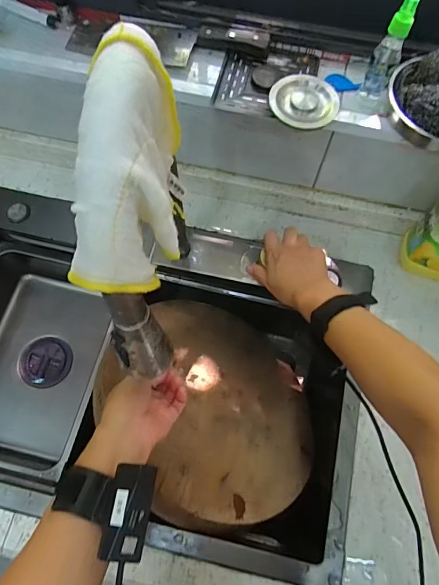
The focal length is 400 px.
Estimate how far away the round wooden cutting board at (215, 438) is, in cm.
63.6
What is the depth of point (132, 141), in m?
0.246
